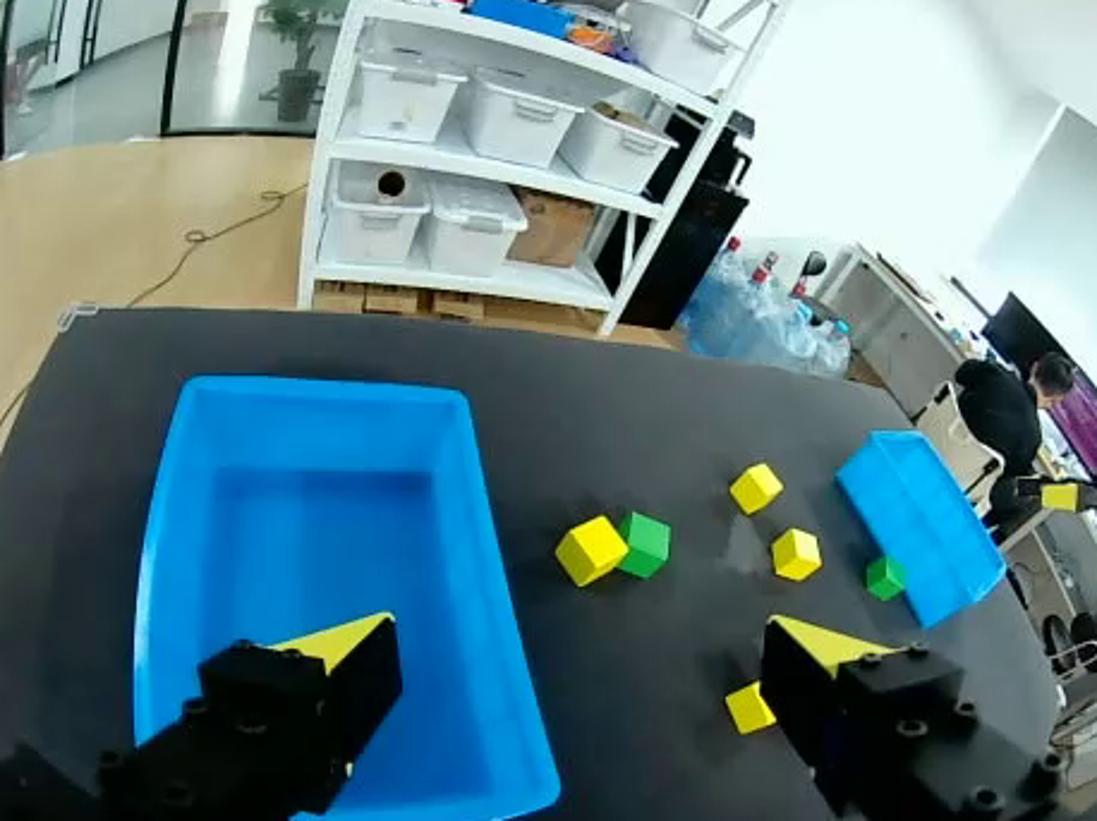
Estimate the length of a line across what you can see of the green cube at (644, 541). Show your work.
True size ≈ 4.1 cm
Edge pixels: (643, 578), (646, 518)
Size in the image = √((646 − 643)² + (578 − 518)²) = 60 px
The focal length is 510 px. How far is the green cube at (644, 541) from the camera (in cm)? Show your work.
Distance from the camera = focal length × true size / size in the image = 510 × 4.1 / 60 = 34.9 cm
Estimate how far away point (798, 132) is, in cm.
191.4
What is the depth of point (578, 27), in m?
1.079
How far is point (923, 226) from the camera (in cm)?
243.0
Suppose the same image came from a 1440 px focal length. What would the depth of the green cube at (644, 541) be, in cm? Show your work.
Distance from the camera = focal length × true size / size in the image = 1440 × 4.1 / 60 = 98.4 cm
